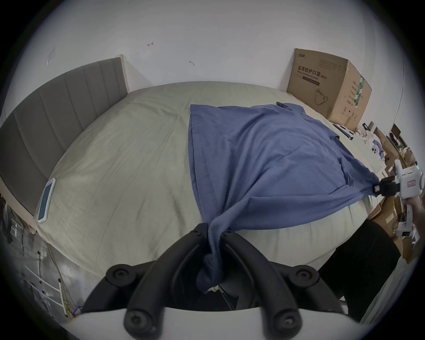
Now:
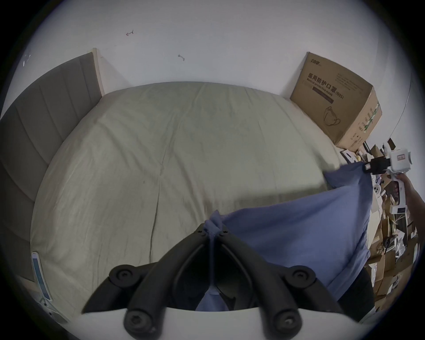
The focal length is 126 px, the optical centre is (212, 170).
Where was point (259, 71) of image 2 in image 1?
[255, 69]
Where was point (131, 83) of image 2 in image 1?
[152, 83]
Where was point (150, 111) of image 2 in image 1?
[171, 95]
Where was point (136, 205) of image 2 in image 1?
[162, 126]
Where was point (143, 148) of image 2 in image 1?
[168, 108]
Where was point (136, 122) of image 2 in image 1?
[161, 100]
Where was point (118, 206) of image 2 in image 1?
[149, 128]
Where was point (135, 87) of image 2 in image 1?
[156, 86]
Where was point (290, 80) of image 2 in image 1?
[283, 75]
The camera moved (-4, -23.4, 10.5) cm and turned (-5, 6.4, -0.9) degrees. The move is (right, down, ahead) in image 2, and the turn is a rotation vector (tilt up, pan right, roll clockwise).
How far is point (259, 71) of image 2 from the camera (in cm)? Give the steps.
In image 1: (255, 69)
Lens distortion: too large to triangulate
Depth by eye ≈ 68.2 cm
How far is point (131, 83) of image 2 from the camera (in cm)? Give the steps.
In image 1: (152, 83)
Lens distortion: too large to triangulate
Depth by eye ≈ 60.5 cm
